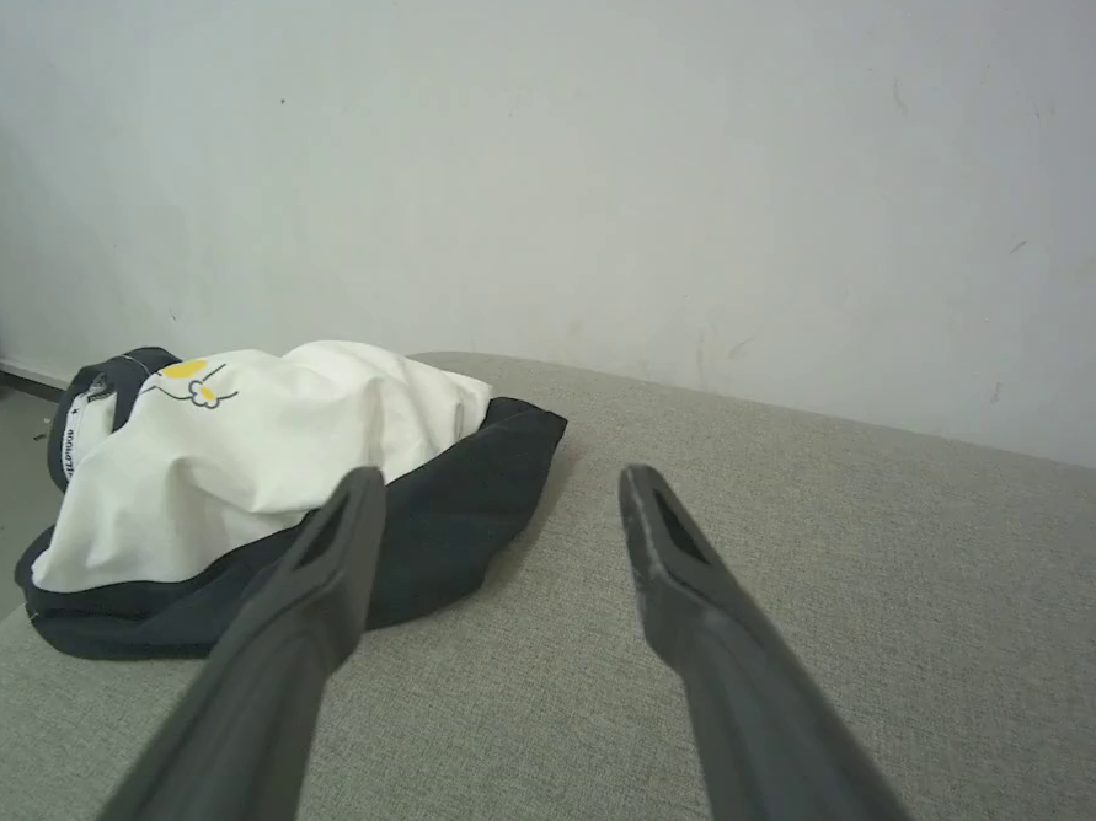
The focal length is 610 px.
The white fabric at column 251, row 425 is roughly 104 mm across.
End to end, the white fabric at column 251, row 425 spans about 231 mm.
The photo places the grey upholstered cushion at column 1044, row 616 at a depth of 271 mm.
